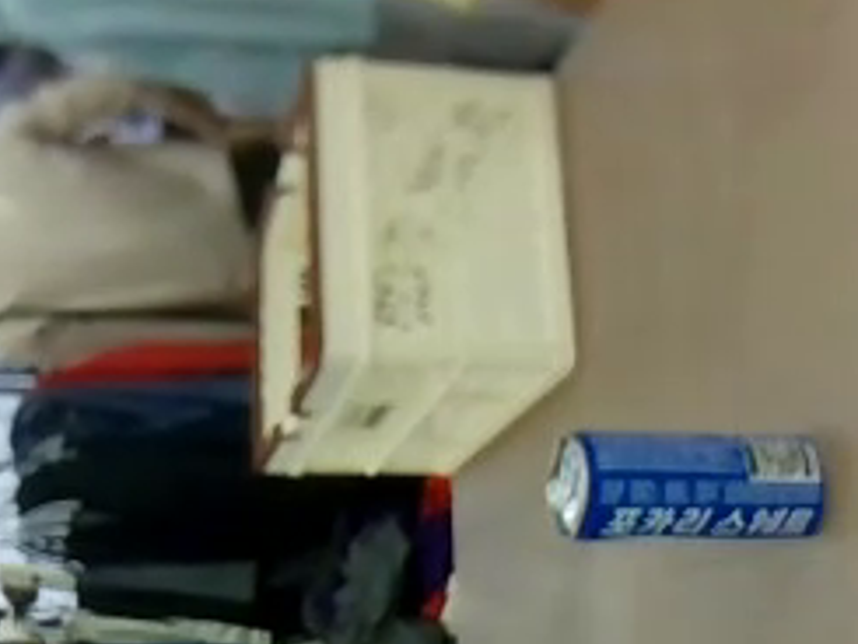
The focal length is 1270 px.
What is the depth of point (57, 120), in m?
2.44
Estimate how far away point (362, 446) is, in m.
1.10
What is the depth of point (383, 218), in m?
0.92
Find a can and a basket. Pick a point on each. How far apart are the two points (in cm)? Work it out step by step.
Can: pixel (691, 488), depth: about 57.6 cm
Basket: pixel (432, 267), depth: about 91.4 cm
Gap in the image plane: about 18.5 cm
Depth gap = 91.4 - 57.6 = 33.8 cm
Total distance = sqrt(gap in the image plane^2 + depth gap^2) = sqrt(18.5^2 + 33.8^2) = 38.5 cm
